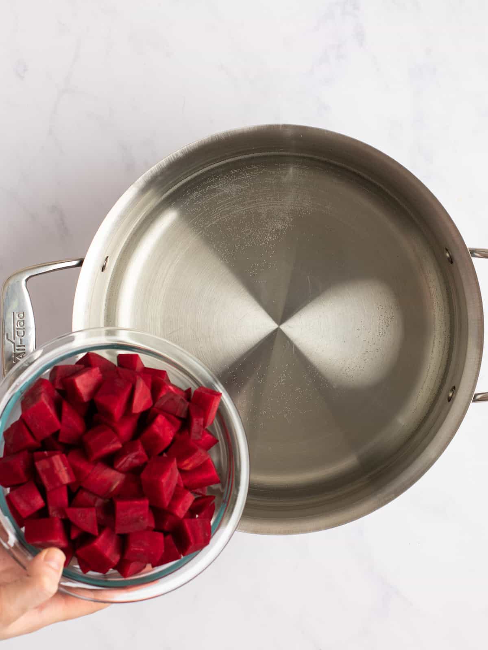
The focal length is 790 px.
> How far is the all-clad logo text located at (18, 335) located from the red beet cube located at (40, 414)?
Around 12.0 cm
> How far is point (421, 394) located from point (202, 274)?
Around 19.7 cm
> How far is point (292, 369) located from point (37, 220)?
Around 23.9 cm
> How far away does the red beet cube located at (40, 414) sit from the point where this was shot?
Around 46.0 cm
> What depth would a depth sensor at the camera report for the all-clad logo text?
Around 56.3 cm
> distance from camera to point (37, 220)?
Around 64.2 cm
